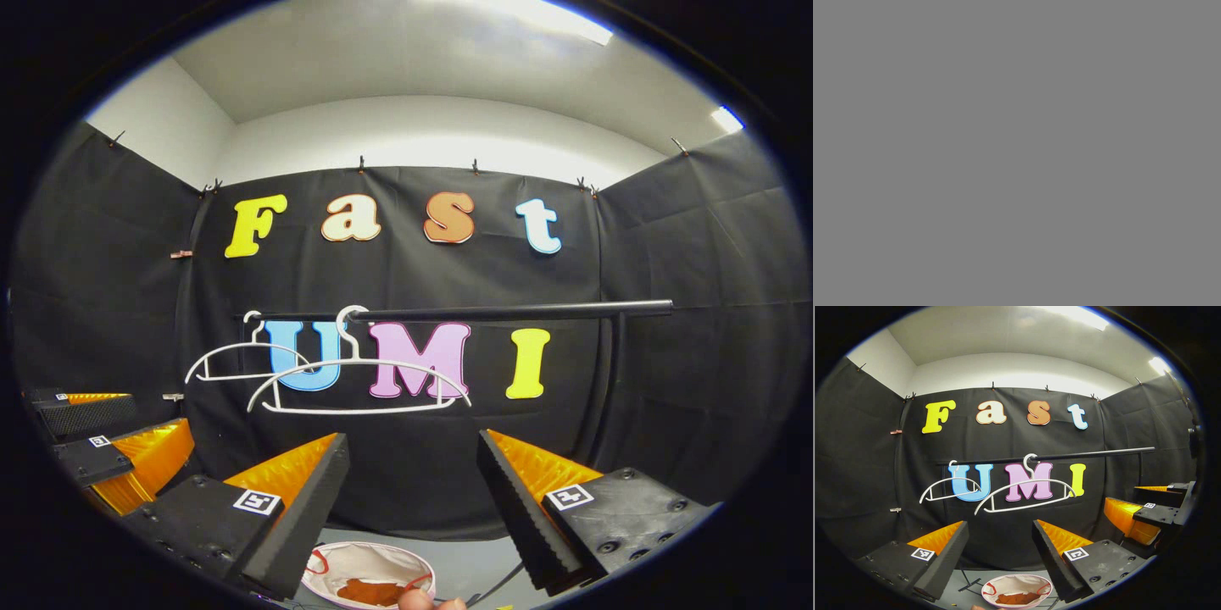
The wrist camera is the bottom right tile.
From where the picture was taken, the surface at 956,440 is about 36.9 inches away.
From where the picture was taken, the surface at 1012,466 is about 37.9 inches away.
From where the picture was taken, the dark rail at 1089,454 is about 14.7 inches away.
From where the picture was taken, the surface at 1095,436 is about 45.2 inches away.
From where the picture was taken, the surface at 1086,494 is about 41.1 inches away.
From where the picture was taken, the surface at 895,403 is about 28.7 inches away.
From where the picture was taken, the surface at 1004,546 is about 33.5 inches away.
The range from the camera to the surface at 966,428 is 38.0 inches.
